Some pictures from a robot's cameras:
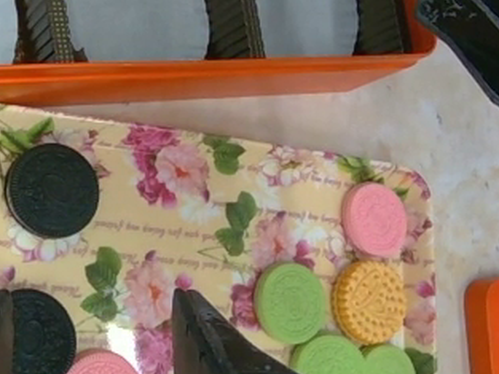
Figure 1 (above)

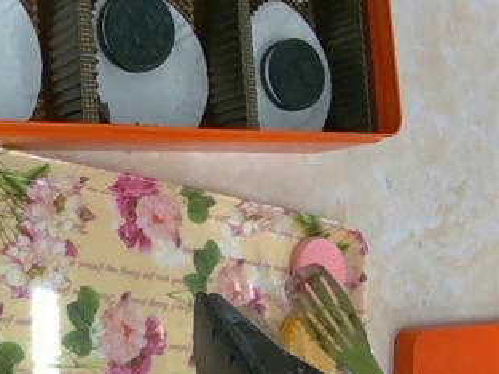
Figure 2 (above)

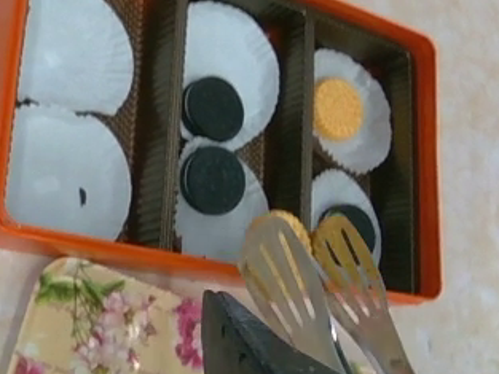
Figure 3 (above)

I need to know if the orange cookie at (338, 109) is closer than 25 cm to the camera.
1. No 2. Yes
1.
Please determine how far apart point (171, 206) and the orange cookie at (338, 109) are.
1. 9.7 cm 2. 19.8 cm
2.
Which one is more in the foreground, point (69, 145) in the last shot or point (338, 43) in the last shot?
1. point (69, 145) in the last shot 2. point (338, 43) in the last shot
1.
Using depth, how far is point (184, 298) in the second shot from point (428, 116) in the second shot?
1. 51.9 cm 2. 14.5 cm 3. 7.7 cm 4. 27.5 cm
4.
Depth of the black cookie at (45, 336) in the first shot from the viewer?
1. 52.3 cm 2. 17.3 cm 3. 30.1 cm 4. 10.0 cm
3.
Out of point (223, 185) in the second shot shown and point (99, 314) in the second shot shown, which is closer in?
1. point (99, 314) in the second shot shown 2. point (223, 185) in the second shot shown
1.
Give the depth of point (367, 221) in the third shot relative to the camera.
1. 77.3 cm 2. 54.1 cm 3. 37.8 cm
2.
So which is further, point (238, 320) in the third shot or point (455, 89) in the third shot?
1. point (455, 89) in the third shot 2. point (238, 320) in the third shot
1.
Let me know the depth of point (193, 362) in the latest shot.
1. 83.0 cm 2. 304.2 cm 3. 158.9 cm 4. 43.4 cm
4.
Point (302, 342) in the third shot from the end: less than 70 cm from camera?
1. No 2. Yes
2.
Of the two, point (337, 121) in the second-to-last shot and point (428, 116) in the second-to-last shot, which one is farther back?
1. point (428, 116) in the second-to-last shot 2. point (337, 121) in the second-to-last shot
1.
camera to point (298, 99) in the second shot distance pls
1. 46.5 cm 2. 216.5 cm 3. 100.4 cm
1.
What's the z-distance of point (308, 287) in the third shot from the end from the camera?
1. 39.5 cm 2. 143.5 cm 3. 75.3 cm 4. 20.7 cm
1.
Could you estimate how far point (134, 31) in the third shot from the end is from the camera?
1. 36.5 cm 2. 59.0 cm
1.
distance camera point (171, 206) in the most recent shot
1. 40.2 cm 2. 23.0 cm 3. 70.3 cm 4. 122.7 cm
1.
